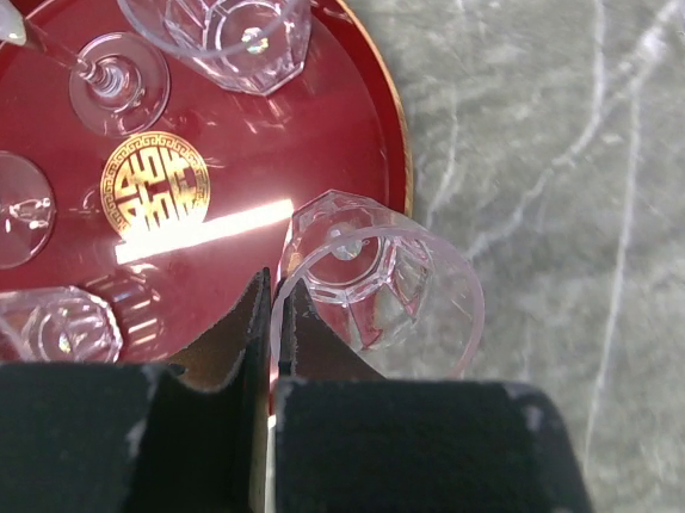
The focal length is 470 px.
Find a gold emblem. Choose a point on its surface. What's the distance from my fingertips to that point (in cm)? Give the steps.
Where the fingertips would meet: at (282, 285), depth ≈ 14.9 cm
Gold emblem: at (155, 181), depth ≈ 28.4 cm
Ahead = object depth − fingertip depth = 28.4 − 14.9 = 13.5 cm
Right of the fingertips ≈ -8.3 cm
Down from the fingertips ≈ -4.7 cm
Total distance = √(ahead² + right² + down²) = √(13.5² + (-8.3)² + (-4.7)²) = 16.5 cm
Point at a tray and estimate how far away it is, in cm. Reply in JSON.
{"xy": [261, 155], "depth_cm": 27.7}
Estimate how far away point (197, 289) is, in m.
0.282
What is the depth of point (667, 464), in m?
0.255
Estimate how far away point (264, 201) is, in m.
0.277
